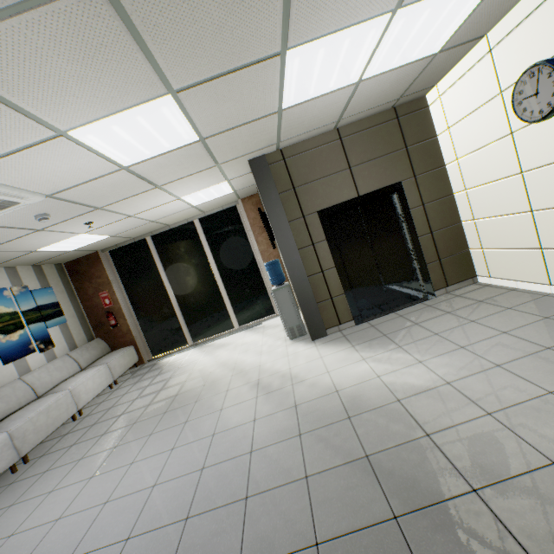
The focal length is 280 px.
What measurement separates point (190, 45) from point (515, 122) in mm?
3730

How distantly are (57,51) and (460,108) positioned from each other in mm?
4743

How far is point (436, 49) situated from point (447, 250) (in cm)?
295

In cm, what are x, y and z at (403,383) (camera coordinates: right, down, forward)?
(132, 110, 288)

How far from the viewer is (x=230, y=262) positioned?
7660 mm

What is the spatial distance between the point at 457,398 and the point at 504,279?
2924mm

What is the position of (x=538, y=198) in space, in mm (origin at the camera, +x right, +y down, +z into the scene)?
(3179, -951, 3363)

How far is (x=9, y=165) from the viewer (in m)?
2.53

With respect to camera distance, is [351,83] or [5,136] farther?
[351,83]

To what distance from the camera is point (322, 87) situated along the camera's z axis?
3.14 m

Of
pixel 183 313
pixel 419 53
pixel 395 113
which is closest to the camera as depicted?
pixel 419 53

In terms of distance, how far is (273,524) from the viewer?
6.23 feet

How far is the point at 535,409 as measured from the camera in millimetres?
2045

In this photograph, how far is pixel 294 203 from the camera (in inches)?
186

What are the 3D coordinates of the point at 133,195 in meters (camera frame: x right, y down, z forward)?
(-2.26, -1.29, 4.37)

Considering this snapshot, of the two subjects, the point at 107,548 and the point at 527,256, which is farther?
the point at 527,256

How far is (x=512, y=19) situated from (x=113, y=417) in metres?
7.58

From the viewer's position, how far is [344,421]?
8.63 ft

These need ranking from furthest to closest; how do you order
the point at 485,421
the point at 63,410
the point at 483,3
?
the point at 63,410 → the point at 483,3 → the point at 485,421

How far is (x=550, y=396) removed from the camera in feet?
6.91

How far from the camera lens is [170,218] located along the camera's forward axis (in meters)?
6.66

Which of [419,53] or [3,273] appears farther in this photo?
[3,273]

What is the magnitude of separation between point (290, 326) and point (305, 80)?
3841mm
